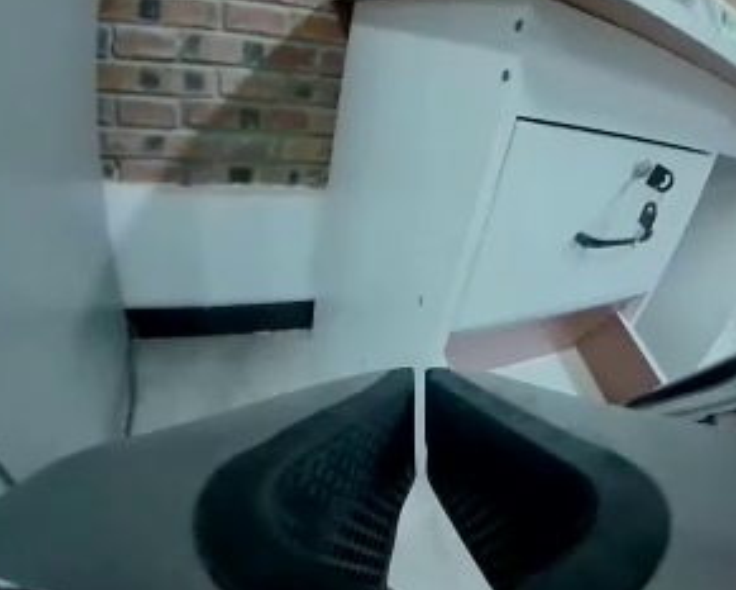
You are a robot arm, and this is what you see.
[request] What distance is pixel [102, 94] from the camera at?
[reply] The camera is 23.1 inches from pixel [102, 94].
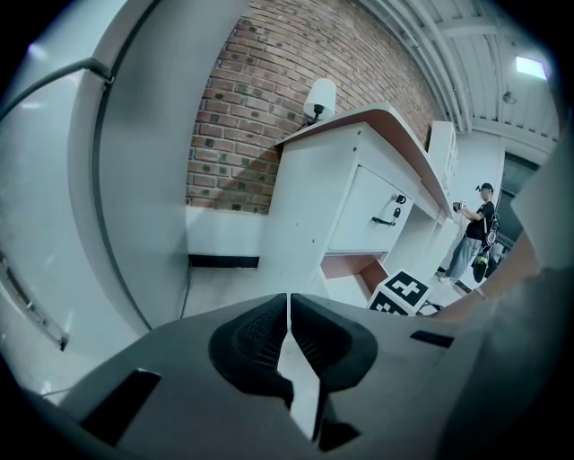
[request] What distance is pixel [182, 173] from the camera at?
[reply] The camera is 18.3 inches from pixel [182, 173].
